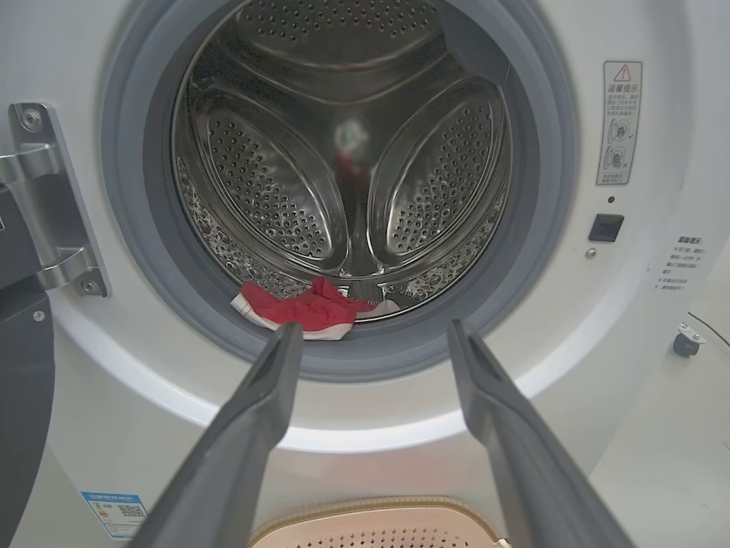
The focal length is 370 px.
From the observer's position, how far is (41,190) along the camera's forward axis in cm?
25.5

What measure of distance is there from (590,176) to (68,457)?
21.89 inches

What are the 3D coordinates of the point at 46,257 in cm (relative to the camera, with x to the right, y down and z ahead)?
(-23.8, -1.2, 27.0)

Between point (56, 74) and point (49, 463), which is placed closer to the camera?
point (56, 74)

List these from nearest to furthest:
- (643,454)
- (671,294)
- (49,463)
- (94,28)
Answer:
(94,28)
(671,294)
(49,463)
(643,454)

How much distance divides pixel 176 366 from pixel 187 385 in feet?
0.075

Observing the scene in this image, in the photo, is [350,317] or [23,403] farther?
[350,317]

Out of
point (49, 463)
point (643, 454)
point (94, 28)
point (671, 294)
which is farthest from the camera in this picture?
point (643, 454)

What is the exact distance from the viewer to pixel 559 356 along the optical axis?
0.338 metres

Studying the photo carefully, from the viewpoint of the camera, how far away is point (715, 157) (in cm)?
24.5

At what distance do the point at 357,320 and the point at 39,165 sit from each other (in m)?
0.263

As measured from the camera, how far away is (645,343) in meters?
0.322

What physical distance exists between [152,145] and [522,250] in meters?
0.291

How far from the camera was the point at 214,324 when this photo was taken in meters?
0.326

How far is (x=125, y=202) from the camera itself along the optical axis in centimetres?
27.0

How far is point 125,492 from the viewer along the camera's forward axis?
391 mm

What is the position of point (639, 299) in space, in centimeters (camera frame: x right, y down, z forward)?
(23.5, 2.2, 30.7)

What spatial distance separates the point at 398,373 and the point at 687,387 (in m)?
1.126

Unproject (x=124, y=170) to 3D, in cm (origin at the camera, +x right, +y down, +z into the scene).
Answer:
(-16.8, -7.2, 25.9)

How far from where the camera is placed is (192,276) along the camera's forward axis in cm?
31.0

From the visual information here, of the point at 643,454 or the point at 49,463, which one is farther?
the point at 643,454

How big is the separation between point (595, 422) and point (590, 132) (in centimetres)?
27.9

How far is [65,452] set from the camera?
0.368m
